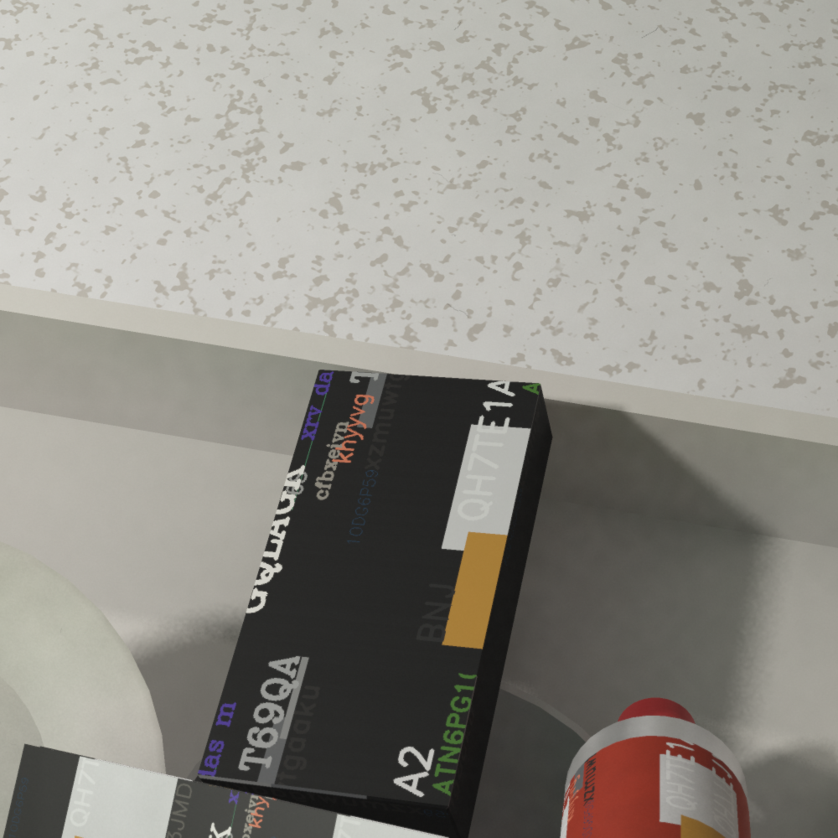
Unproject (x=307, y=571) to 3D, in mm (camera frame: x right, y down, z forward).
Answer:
(-41, 57, 710)

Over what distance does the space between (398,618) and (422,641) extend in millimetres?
14

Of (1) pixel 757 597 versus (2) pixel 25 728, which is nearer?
(2) pixel 25 728

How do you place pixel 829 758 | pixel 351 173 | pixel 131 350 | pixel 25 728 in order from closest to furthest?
pixel 25 728
pixel 829 758
pixel 131 350
pixel 351 173

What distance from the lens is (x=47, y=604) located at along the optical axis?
0.684 m

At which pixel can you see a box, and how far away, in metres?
(385, 600), 0.696 metres

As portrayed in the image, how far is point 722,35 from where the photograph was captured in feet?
3.317

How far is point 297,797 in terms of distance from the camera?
2.179 feet

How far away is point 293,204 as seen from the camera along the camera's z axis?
3.089 ft

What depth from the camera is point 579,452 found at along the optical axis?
802mm

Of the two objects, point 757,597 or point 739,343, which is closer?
point 757,597

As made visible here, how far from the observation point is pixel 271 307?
2.963ft

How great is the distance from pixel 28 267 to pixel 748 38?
394 millimetres

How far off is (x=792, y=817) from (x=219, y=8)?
1.747 ft

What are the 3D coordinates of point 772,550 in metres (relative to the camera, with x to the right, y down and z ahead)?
(0.151, 0.056, 0.818)

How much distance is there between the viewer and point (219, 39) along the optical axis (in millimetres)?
1012

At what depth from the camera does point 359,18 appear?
1.021 metres

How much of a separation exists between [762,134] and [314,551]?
38.4 centimetres
